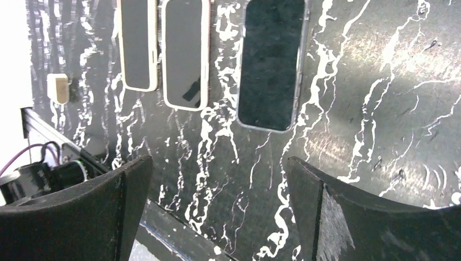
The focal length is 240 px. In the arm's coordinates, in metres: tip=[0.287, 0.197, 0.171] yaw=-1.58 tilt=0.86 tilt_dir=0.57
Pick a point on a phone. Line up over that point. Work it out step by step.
Phone: at (185, 13)
Where the gripper would land: (291, 128)
Error right in the picture ≈ -0.146 m
Error up in the picture ≈ 0.145 m
Picture right, in the arm's axes = (cos(yaw), sin(yaw)) = (cos(-1.58), sin(-1.58)) = (-0.009, -1.000)
Picture up, in the arm's axes = (-sin(yaw), cos(yaw)) = (1.000, -0.009)
Move = error right × picture right + error up × picture up = -0.146 × (-0.009, -1.000) + 0.145 × (1.000, -0.009) = (0.146, 0.145) m
Target = tip + move = (0.287, 0.197) + (0.146, 0.145) = (0.433, 0.342) m
Distance to move = √(0.146² + 0.145²) = 0.206 m
Lined up already (within 0.02 m)? 0.206 ≥ 0.02, so no
